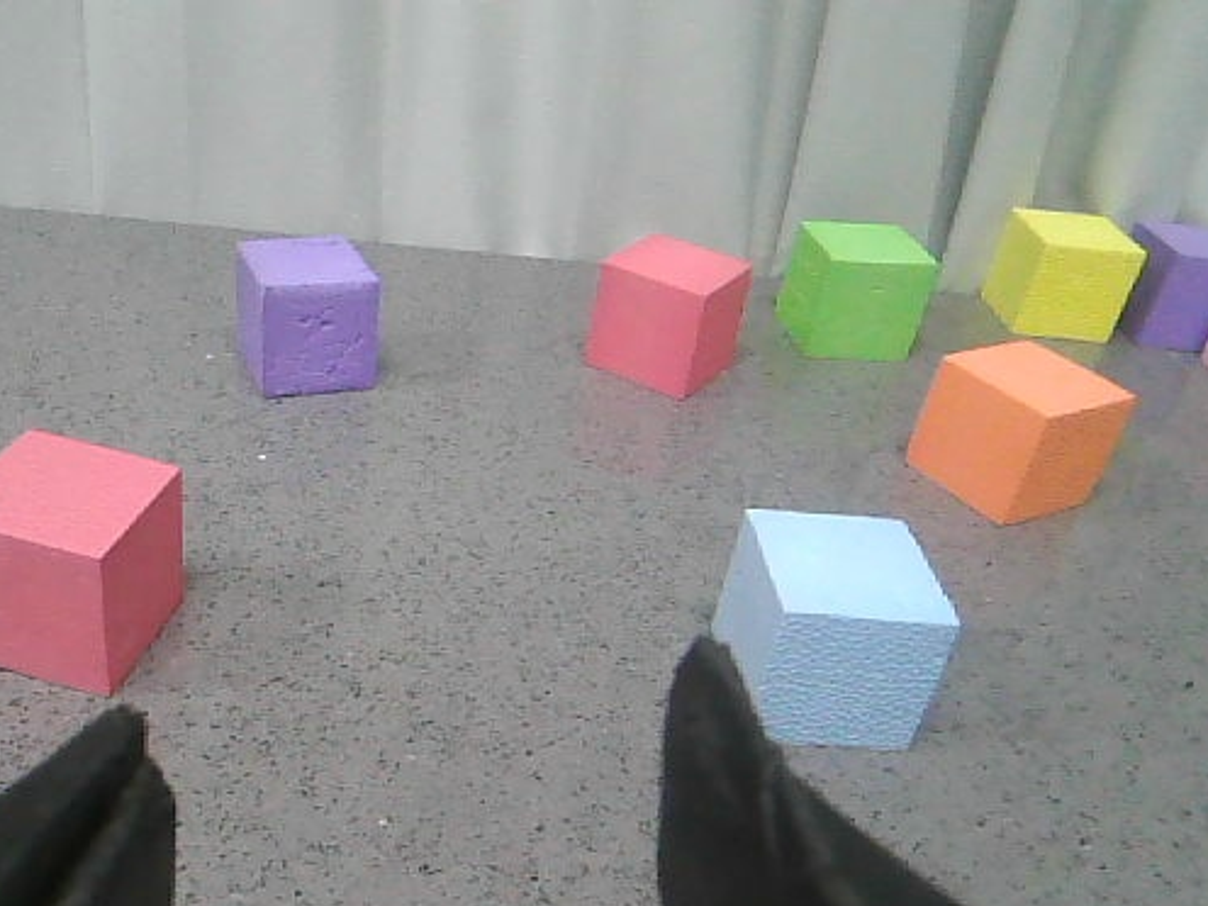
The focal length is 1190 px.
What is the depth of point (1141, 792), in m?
0.42
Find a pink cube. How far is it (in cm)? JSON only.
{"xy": [59, 546], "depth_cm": 38.4}
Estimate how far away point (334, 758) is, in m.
0.40
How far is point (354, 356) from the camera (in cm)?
60.0
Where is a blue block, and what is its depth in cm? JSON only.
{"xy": [839, 622], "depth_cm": 39.4}
